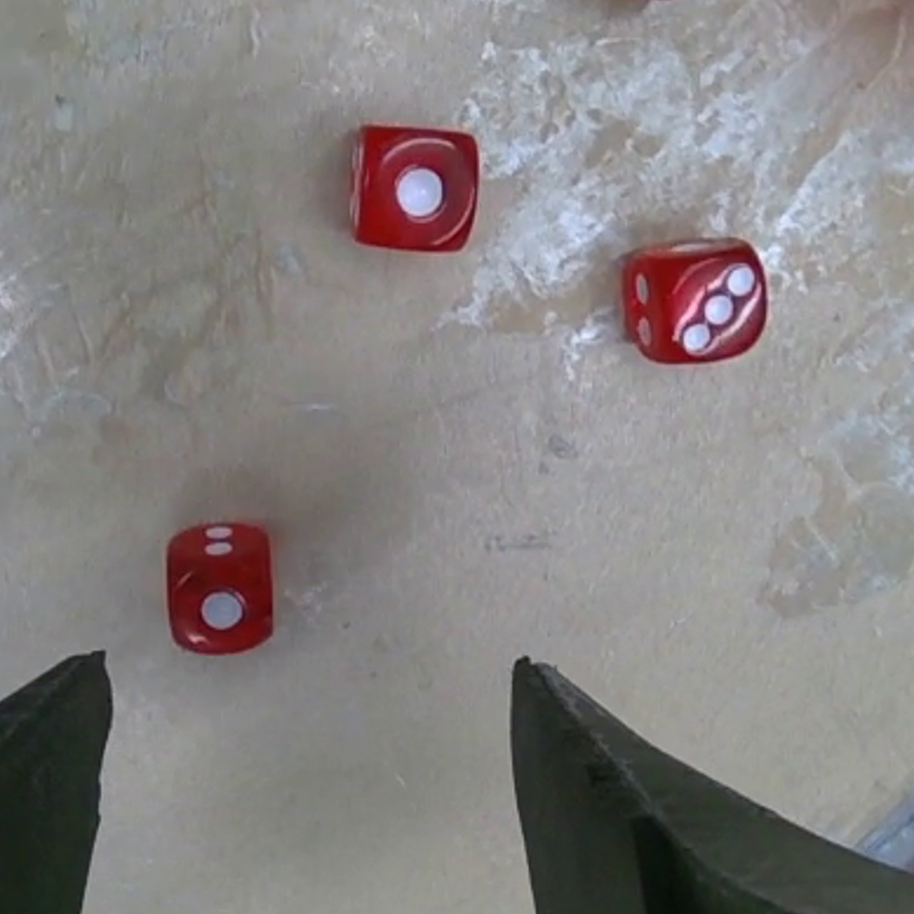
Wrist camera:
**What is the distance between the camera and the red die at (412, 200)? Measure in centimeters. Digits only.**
14.8

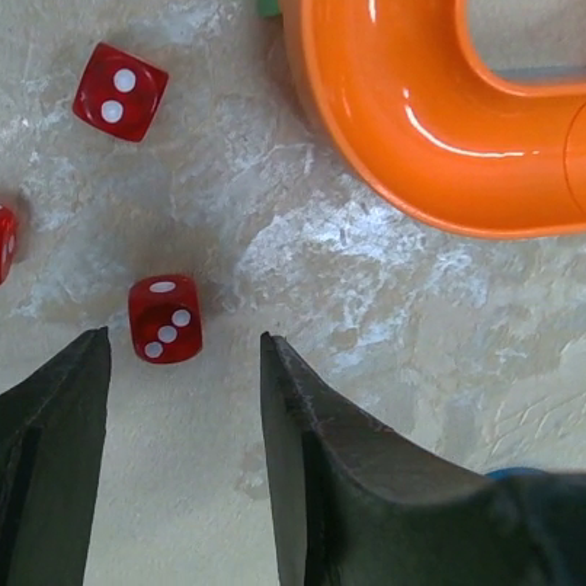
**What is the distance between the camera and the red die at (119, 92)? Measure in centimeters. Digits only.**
13.4

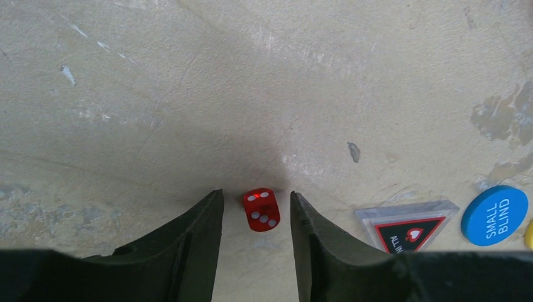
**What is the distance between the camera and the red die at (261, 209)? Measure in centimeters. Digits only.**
14.4

